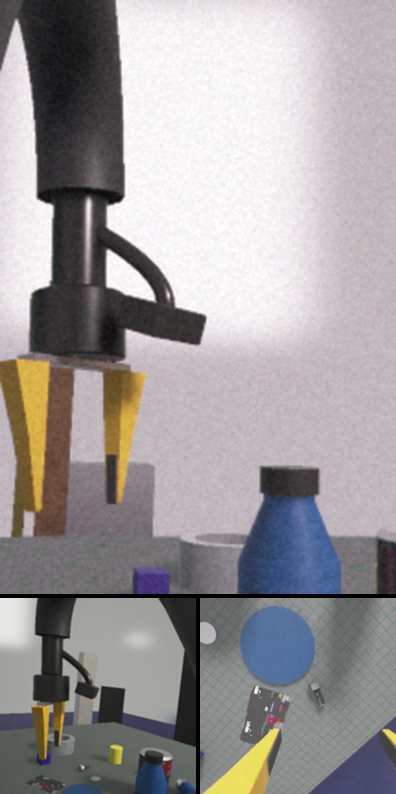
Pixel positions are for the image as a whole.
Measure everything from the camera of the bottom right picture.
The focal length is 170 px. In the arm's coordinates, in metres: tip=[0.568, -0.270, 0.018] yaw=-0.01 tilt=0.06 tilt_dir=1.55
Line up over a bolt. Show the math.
Bolt: at (317, 691)
Spot straight below the gripper: (323, 697)
Gap right in the image ≈ -0.008 m
Gap up in the image ≈ 0.011 m
Image right, in the arm's axes = (cos(yaw), sin(yaw)) = (cos(-0.01), sin(-0.01)) = (1.000, -0.010)
Image up, in the arm's axes = (-sin(yaw), cos(yaw)) = (0.010, 1.000)
Move = gap right × image right + gap up × image up = -0.008 × (1.000, -0.010) + 0.011 × (0.010, 1.000) = (-0.008, 0.011) m
New position = tip + move = (0.568, -0.270) + (-0.008, 0.011) = (0.560, -0.259) m
Distance to move = √((-0.008)² + 0.011²) = 0.014 m
Lined up already (within 0.02 m)? 0.014 < 0.02, so yes
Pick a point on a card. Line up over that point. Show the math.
Card: at (264, 714)
Spot straight below the gripper: (323, 697)
Gap right in the image ≈ -0.083 m
Gap up in the image ≈ -0.024 m
Image right, in the arm's axes = (cos(yaw), sin(yaw)) = (cos(-0.01), sin(-0.01)) = (1.000, -0.010)
Image up, in the arm's axes = (-sin(yaw), cos(yaw)) = (0.010, 1.000)
Move = gap right × image right + gap up × image up = -0.083 × (1.000, -0.010) + (-0.024) × (0.010, 1.000) = (-0.083, -0.023) m
New position = tip + move = (0.568, -0.270) + (-0.083, -0.023) = (0.485, -0.293) m
Distance to move = √((-0.083)² + (-0.023)²) = 0.086 m
Lined up already (within 0.02 m)? 0.086 ≥ 0.02, so no
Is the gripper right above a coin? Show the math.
Coin: at (205, 632)
Spot straight below the gripper: (323, 697)
Gap right in the image ≈ -0.145 m
Gap up in the image ≈ 0.082 m
Image right, in the arm's axes = (cos(yaw), sin(yaw)) = (cos(-0.01), sin(-0.01)) = (1.000, -0.010)
Image up, in the arm's axes = (-sin(yaw), cos(yaw)) = (0.010, 1.000)
Move = gap right × image right + gap up × image up = -0.145 × (1.000, -0.010) + 0.082 × (0.010, 1.000) = (-0.144, 0.083) m
New position = tip + move = (0.568, -0.270) + (-0.144, 0.083) = (0.424, -0.187) m
Distance to move = √((-0.144)² + 0.083²) = 0.166 m
Lined up (within 0.02 m)? 0.166 ≥ 0.02, so no
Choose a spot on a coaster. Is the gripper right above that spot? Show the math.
Coaster: at (277, 645)
Spot straight below the gripper: (323, 697)
Gap right in the image ≈ -0.058 m
Gap up in the image ≈ 0.067 m
Image right, in the arm's axes = (cos(yaw), sin(yaw)) = (cos(-0.01), sin(-0.01)) = (1.000, -0.010)
Image up, in the arm's axes = (-sin(yaw), cos(yaw)) = (0.010, 1.000)
Move = gap right × image right + gap up × image up = -0.058 × (1.000, -0.010) + 0.067 × (0.010, 1.000) = (-0.057, 0.068) m
New position = tip + move = (0.568, -0.270) + (-0.057, 0.068) = (0.511, -0.202) m
Distance to move = √((-0.057)² + 0.068²) = 0.089 m
Lined up (within 0.02 m)? 0.089 ≥ 0.02, so no
